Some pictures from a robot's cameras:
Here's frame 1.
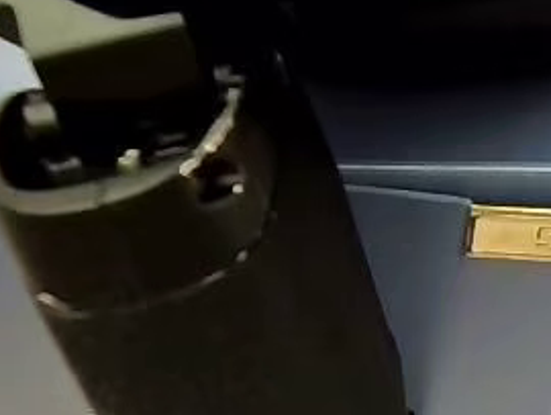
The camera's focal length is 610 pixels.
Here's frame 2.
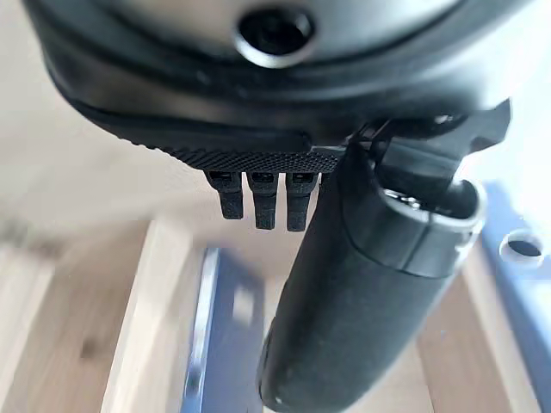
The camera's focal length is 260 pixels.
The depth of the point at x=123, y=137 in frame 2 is 6 centimetres.
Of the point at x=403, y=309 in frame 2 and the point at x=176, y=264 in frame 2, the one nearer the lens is the point at x=403, y=309 in frame 2.
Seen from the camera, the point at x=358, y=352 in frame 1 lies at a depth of 7 centimetres.
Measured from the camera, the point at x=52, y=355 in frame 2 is 53 centimetres away.
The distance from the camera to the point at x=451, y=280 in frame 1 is 8 centimetres.
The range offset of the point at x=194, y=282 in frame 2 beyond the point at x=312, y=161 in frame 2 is 34 centimetres.
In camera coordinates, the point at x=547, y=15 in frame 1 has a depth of 6 centimetres.
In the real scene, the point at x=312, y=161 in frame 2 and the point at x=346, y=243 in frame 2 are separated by 4 centimetres, point to point.
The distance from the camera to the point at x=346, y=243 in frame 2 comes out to 6 centimetres.
